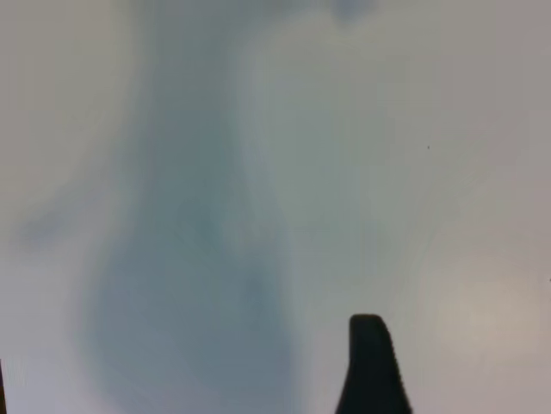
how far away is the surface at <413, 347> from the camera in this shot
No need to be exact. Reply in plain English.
Depth: 23 centimeters.
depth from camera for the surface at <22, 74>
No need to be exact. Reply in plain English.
It's about 21 centimeters away.
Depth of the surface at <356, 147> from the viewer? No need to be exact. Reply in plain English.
It's 21 centimeters away.
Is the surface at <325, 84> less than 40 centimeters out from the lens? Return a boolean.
true
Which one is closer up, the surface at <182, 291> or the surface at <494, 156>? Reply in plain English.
Closer: the surface at <494, 156>
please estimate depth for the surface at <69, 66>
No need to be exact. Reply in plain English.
Maybe 21 centimeters.
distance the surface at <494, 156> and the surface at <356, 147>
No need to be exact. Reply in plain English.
About 6 centimeters, straight-line.
